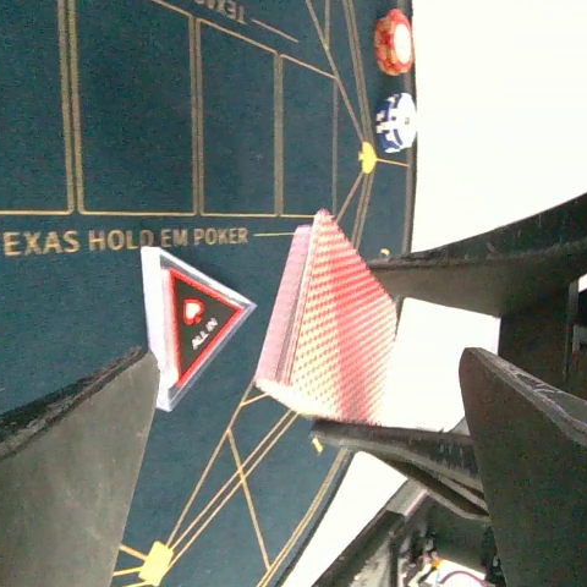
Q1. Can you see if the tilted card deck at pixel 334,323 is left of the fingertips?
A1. No.

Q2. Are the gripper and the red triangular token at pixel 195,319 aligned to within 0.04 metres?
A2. No.

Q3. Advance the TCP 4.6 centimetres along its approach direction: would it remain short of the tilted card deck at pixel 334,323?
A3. No.

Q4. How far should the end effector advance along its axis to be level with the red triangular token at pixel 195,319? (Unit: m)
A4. 0.062 metres.

